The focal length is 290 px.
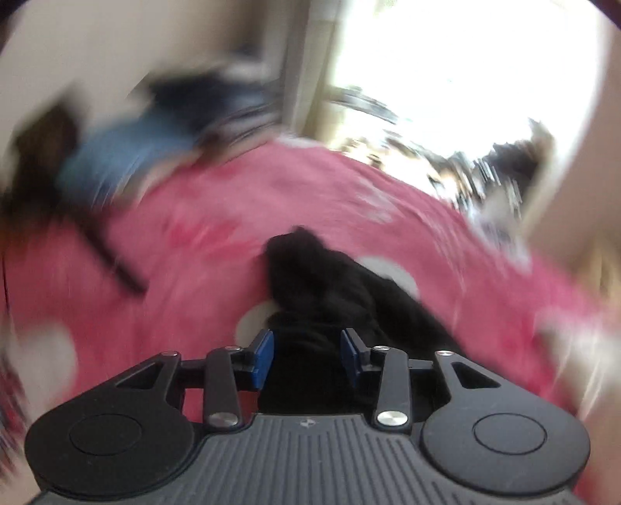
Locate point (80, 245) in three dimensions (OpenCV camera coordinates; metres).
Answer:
(-0.289, -0.028, 0.286)

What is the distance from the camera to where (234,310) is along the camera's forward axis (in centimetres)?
26.1

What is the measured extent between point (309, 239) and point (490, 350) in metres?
0.24

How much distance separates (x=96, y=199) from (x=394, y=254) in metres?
0.43

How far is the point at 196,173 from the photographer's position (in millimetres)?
470

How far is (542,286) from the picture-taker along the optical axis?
1.249ft

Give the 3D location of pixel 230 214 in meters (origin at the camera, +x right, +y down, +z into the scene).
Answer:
(-0.107, -0.073, 0.384)

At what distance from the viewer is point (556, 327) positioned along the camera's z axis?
0.959 feet

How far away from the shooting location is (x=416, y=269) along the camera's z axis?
1.173 ft

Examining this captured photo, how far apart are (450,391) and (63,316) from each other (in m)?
0.31

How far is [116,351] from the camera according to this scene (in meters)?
0.20

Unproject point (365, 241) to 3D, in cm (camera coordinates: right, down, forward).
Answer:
(7.5, -3.5, 38.3)

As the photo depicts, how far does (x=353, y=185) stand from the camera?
50.8 cm

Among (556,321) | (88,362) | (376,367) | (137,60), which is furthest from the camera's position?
(137,60)

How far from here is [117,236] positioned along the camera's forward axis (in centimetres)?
31.1

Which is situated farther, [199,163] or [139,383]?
[199,163]

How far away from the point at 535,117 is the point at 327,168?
1563 mm

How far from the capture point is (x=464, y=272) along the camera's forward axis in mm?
372

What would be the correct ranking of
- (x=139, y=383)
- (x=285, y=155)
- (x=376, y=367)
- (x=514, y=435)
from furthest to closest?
(x=285, y=155) > (x=376, y=367) > (x=139, y=383) > (x=514, y=435)

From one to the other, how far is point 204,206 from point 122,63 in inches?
44.47

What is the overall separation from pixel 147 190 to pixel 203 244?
0.19 m

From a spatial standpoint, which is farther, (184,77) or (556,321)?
(184,77)

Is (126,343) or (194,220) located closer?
(126,343)
